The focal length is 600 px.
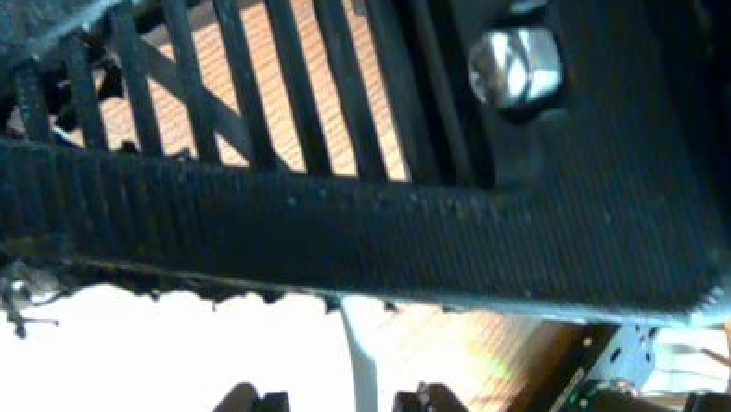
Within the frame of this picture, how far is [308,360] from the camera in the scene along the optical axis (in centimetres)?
32.7

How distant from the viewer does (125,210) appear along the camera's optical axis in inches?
2.09

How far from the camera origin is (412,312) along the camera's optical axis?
373 mm

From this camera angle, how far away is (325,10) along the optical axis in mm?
64

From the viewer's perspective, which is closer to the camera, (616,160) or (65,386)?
(616,160)

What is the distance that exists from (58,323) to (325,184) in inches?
9.24

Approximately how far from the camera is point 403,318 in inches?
14.53

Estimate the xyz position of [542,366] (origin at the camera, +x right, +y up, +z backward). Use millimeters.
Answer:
(133, -121, -459)

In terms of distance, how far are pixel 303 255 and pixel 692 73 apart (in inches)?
1.40

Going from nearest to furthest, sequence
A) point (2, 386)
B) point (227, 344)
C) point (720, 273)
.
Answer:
point (720, 273) → point (2, 386) → point (227, 344)

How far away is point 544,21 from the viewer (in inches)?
2.10

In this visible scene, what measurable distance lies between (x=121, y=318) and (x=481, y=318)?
241 mm

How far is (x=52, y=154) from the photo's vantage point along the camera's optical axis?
5.3 centimetres

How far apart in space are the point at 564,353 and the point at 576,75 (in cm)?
46.1

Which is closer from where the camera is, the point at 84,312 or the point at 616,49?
the point at 616,49

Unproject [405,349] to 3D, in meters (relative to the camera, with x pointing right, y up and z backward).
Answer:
(0.024, -0.088, -0.371)

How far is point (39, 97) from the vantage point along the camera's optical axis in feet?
0.19

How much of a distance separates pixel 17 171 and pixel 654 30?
0.183 feet

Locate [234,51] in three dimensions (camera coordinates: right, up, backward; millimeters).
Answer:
(-14, 17, -65)

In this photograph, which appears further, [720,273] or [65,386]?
[65,386]

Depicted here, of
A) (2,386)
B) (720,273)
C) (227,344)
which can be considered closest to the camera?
(720,273)

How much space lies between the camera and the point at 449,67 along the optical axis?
0.194 feet

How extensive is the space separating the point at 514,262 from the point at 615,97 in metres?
0.02
